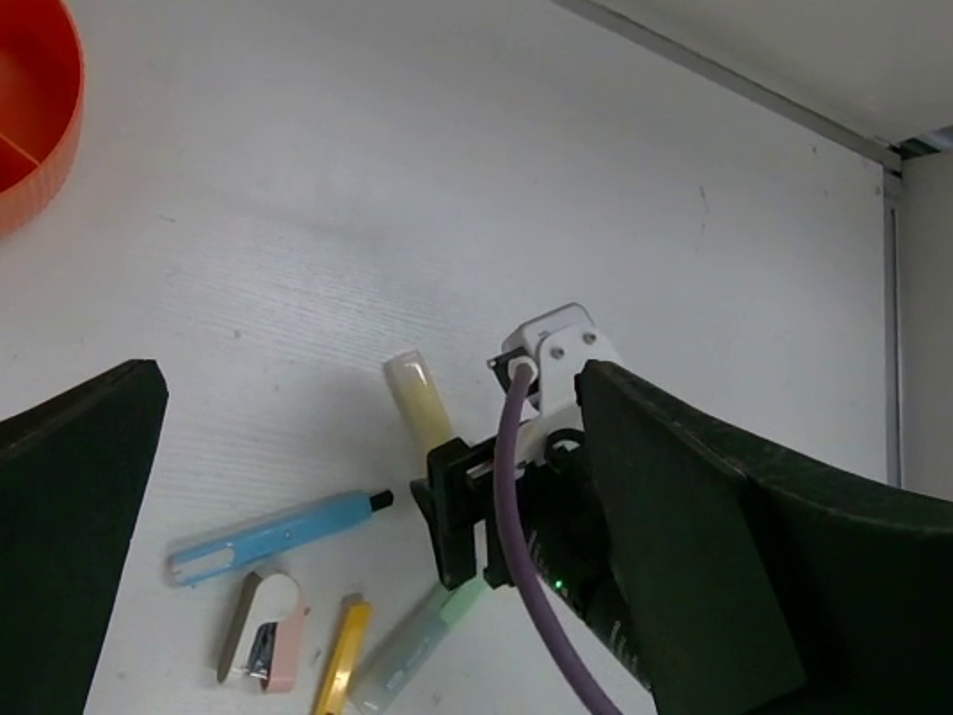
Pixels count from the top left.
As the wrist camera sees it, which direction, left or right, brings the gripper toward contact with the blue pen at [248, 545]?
left

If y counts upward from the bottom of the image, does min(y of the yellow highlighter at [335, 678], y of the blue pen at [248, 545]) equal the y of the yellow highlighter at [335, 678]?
yes

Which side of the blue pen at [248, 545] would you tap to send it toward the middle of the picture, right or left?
left

